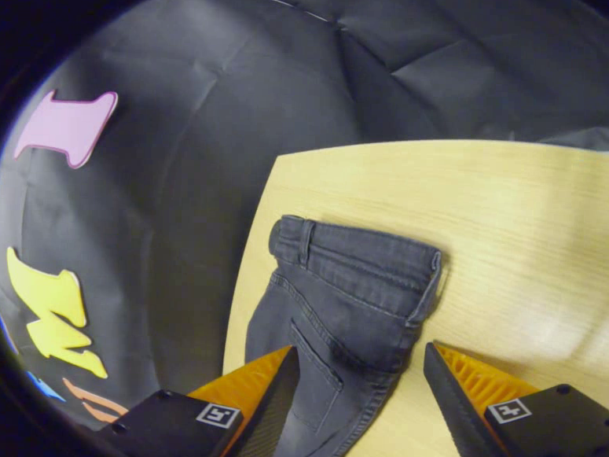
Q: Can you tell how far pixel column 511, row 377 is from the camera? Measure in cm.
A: 6.1 centimetres.
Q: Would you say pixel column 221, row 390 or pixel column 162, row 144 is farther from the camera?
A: Pixel column 162, row 144 is deeper.
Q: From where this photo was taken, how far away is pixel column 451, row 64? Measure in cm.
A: Looks like 45.8 centimetres.
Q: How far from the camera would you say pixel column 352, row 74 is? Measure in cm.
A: It's about 48.5 centimetres away.
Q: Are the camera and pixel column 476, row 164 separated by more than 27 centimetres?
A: No.
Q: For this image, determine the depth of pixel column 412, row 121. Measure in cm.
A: It's 62.4 centimetres away.
